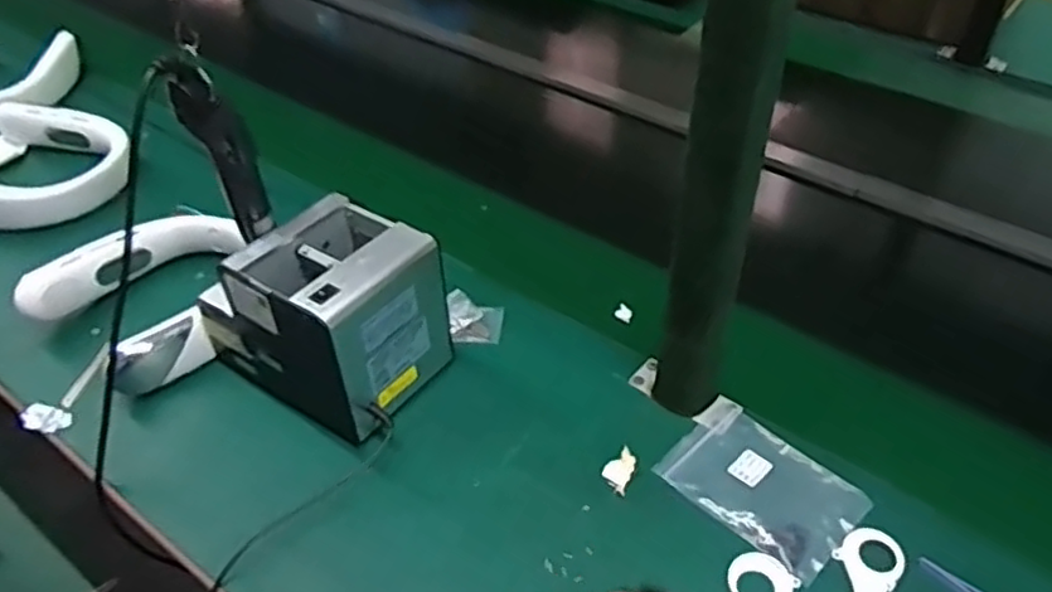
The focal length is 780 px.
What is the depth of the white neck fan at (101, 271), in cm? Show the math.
Opposite edges: (16, 310), (233, 222)
Real span ≈ 24.1 cm
Apparent span = √((233 - 16)² + (310 - 222)²) = 234 px
Distance from the camera = focal length × real span / apparent span = 780 × 24.1 / 234 = 80.3 cm
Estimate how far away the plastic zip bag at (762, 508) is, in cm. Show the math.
Opposite edges: (689, 433), (840, 544)
Real span ≈ 15.4 cm
Apparent span = √((840 - 689)² + (544 - 433)²) = 187 px
Distance from the camera = focal length × real span / apparent span = 780 × 15.4 / 187 = 64.2 cm
